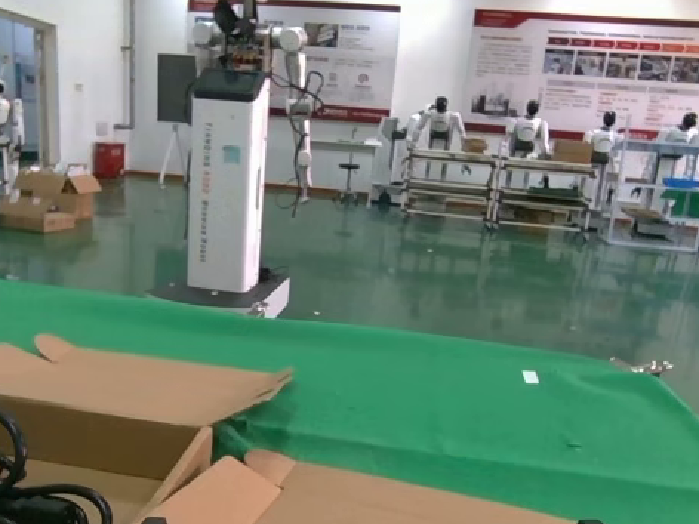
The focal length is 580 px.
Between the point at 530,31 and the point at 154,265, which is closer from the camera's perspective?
the point at 154,265

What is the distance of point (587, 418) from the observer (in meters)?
0.615

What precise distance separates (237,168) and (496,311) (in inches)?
75.80

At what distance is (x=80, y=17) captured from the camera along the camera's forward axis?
6.380 metres

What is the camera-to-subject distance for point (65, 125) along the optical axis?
21.031 ft

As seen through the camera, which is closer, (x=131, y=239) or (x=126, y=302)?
(x=126, y=302)

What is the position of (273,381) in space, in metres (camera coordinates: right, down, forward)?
(-0.078, 0.122, 0.587)

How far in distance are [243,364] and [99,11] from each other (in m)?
7.157

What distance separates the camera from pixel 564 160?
603.2 centimetres

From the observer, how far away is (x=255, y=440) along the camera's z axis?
0.512 m

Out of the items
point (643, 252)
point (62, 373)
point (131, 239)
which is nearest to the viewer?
point (62, 373)

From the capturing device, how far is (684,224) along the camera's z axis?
235.68 inches

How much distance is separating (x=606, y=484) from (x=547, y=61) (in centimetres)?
663.1

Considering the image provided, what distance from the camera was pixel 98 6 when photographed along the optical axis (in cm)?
656.7

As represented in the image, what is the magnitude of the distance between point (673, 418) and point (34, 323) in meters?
0.779

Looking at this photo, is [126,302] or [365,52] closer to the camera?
[126,302]

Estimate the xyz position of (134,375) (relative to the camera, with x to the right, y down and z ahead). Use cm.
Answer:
(-23.0, 12.1, 60.5)

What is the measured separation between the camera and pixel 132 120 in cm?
711.8

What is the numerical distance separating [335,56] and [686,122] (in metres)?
3.783

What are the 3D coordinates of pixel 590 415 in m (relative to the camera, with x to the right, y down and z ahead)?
(0.259, 0.165, 0.624)

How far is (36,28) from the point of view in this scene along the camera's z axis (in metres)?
6.025

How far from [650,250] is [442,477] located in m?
5.962

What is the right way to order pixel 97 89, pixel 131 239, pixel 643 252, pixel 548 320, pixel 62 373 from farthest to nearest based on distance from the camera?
pixel 97 89 > pixel 643 252 > pixel 131 239 > pixel 548 320 > pixel 62 373
